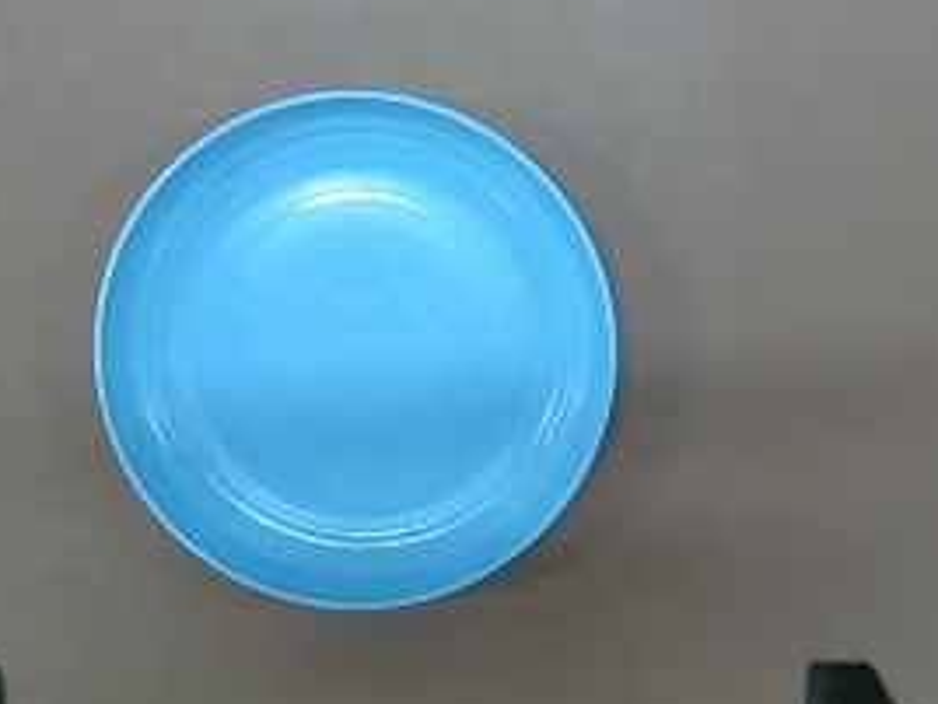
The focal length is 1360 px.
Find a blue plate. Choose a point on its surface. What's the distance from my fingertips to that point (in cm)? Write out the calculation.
Where the fingertips would meet: at (408, 693), depth ≈ 16.4 cm
Blue plate: at (355, 323), depth ≈ 52.9 cm
Forward = object depth - fingertip depth = 52.9 - 16.4 = 36.5 cm
Right of the fingertips ≈ -4.4 cm
Down from the fingertips ≈ -0.6 cm
Distance = √(forward² + right² + down²) = √(36.5² + (-4.4)² + (-0.6)²) = 36.8 cm
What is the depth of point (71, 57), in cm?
53.4
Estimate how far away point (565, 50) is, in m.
0.531
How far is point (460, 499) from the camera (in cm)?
52.8
